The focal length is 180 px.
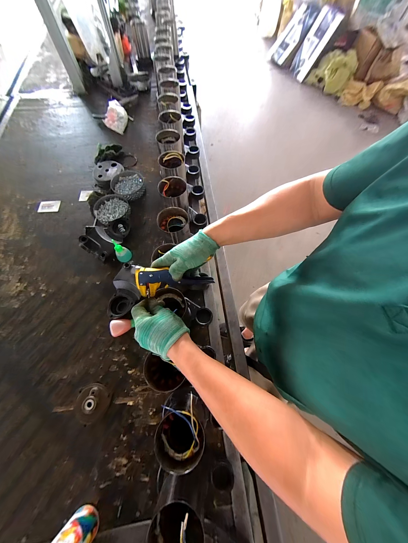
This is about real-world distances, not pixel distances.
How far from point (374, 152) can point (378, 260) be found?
0.152 m

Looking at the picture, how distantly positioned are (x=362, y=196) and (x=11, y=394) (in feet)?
2.969

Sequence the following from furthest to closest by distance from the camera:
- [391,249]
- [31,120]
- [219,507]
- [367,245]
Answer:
[31,120], [219,507], [367,245], [391,249]

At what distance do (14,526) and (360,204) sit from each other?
3.064 ft

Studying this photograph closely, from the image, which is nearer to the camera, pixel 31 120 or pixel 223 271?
pixel 223 271

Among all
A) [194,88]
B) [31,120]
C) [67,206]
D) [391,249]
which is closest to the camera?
[391,249]

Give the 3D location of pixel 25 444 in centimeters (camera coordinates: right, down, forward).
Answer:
(-45.7, 44.3, 47.3)

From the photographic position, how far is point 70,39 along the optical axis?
100.9 centimetres

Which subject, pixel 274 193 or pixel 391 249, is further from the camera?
pixel 274 193

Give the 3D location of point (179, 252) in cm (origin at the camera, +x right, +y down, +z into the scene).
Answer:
(-4.8, -3.7, 36.6)

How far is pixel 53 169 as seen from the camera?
2.742ft

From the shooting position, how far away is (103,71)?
101.3 cm

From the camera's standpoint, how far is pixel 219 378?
0.976 feet

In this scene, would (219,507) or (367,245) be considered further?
(219,507)

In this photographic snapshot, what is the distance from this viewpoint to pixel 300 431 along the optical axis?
0.806ft

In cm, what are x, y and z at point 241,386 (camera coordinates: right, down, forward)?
(6.0, 18.2, 29.2)

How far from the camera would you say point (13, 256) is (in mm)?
661

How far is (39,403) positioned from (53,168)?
92.4cm

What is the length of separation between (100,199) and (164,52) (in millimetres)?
849

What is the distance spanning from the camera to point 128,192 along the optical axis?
2.501 feet

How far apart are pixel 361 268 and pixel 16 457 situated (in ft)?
2.763

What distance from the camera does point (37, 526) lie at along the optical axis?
0.414m

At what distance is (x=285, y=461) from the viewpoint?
223mm
